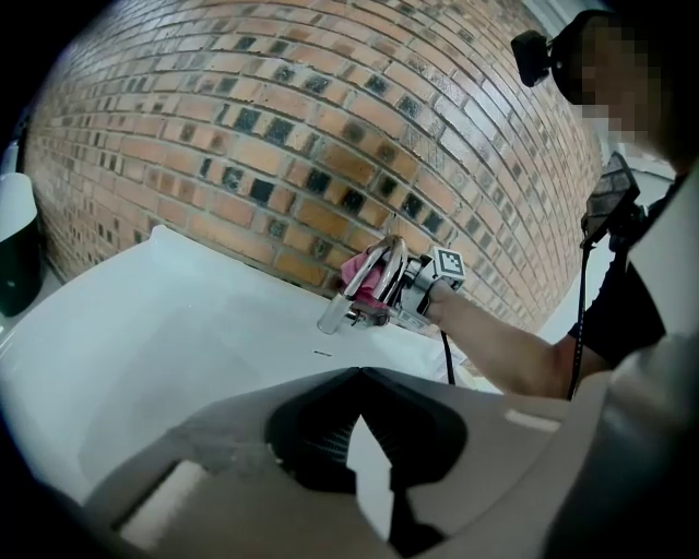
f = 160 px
What's the z-distance of pixel x=335, y=188 from the camera?
(1) 545 millimeters
(2) 304 millimeters
2

Identify whichever of pixel x=345, y=193 and pixel x=291, y=256 lies farther from the camera.
(1) pixel x=291, y=256
(2) pixel x=345, y=193
1

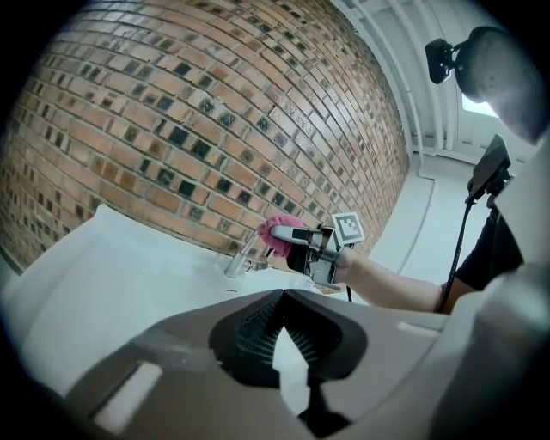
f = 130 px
What's the z-distance of pixel x=302, y=176 from the camera?
(1) 517 millimeters
(2) 245 millimeters
1

Identify whichever of pixel x=296, y=152 and pixel x=162, y=266 lies farther from the camera.
(1) pixel x=296, y=152
(2) pixel x=162, y=266
1

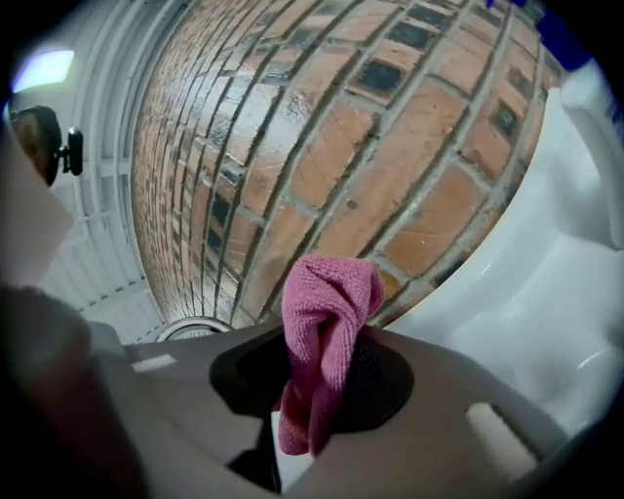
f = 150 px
What's the z-distance of pixel x=303, y=346 from the camera?
(1) 123 millimeters
(2) 219 millimeters
(3) 393 millimeters
(4) 69 millimeters
4

Identify whichever of pixel x=332, y=188 and pixel x=182, y=190 lies farther from the camera.
(1) pixel x=182, y=190
(2) pixel x=332, y=188
1

